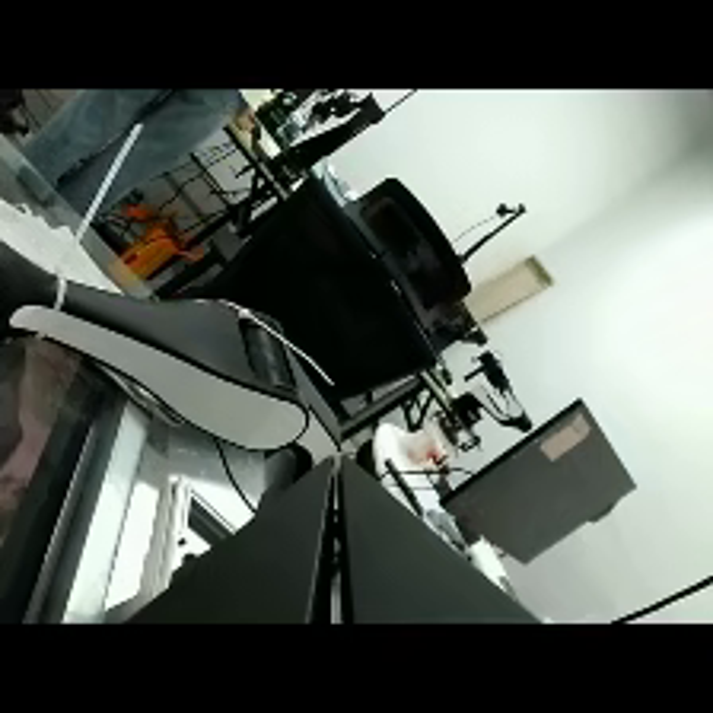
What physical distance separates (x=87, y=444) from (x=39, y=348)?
0.392 ft

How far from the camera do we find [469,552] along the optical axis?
2146mm

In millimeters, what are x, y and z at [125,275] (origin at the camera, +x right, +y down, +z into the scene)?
(-301, -136, 1111)

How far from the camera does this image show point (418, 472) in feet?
6.604

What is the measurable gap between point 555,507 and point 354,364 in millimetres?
766

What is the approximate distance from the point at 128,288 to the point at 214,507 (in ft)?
1.132

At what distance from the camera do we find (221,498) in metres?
1.015

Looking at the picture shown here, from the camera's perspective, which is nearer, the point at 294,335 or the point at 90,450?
the point at 90,450

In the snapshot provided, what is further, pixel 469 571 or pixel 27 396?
pixel 27 396

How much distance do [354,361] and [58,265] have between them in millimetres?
858

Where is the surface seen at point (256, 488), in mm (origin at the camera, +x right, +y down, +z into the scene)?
(-113, 177, 1129)

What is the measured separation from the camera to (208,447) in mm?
1067

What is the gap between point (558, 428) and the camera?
1794 millimetres

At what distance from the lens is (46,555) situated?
0.421 feet

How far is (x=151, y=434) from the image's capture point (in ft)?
3.105

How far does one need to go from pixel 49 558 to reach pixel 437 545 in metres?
0.067

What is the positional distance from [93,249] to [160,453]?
0.318 metres

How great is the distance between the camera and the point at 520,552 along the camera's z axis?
2160mm

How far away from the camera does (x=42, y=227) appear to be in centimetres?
96.1

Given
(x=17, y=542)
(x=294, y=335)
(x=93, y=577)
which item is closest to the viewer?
(x=17, y=542)

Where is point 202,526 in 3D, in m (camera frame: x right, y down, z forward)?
(-0.156, 0.190, 0.916)

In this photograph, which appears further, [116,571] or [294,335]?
[294,335]

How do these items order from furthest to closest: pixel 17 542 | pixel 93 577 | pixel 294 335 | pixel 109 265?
pixel 294 335 → pixel 109 265 → pixel 93 577 → pixel 17 542
